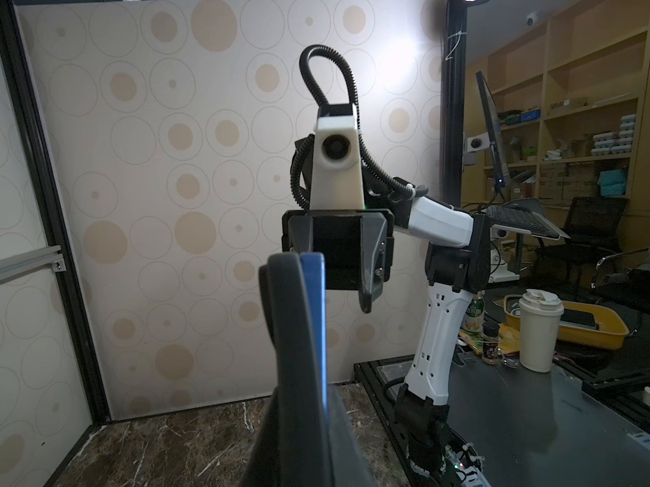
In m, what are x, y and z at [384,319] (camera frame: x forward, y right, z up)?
(0.845, 0.177, -0.215)

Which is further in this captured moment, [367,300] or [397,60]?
[397,60]

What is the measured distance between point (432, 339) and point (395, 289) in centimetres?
32.6

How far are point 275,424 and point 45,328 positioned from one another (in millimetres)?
817

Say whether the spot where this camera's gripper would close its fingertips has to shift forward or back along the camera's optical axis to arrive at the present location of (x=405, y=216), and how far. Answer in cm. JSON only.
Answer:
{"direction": "forward", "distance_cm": 29.0}

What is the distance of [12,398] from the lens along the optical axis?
1.596 feet

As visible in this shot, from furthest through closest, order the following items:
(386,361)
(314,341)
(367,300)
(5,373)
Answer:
(386,361) → (5,373) → (367,300) → (314,341)

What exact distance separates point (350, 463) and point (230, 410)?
755 millimetres

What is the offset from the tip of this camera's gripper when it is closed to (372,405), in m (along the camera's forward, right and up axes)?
(0.602, 0.124, -0.328)

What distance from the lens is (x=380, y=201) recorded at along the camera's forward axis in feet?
1.17

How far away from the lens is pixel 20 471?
1.601 feet

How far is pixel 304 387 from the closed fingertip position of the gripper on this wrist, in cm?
3.5

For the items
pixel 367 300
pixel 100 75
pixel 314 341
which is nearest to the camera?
pixel 314 341

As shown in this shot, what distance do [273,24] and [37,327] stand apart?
844 mm

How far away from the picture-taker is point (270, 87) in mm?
664

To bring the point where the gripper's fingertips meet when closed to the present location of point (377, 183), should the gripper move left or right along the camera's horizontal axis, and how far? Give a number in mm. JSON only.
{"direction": "right", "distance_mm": 73}

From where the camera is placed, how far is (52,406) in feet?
1.88

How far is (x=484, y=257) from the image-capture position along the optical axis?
1.674ft

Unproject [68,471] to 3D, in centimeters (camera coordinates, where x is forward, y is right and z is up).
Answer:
(53.6, -54.8, -45.6)

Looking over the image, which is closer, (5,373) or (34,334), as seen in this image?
(5,373)

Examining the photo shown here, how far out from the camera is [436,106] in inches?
29.86

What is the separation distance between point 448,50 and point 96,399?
4.111ft

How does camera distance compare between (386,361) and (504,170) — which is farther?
(386,361)

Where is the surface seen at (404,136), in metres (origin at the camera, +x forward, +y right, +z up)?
(0.755, 0.209, 0.269)

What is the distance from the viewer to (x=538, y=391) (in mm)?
724

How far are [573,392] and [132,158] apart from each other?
3.952ft

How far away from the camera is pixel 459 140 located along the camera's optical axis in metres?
0.76
